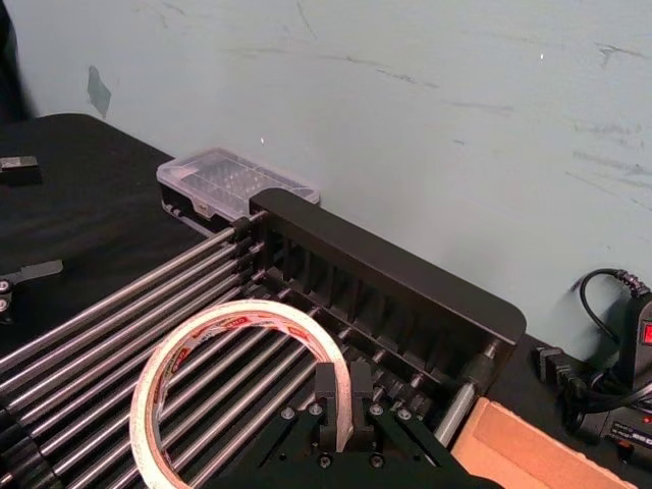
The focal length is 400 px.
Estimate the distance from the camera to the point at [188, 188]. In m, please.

about 0.401 meters

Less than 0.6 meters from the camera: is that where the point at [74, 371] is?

yep

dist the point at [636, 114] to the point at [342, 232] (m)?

about 0.188 meters

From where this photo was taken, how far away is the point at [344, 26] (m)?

about 0.313 meters

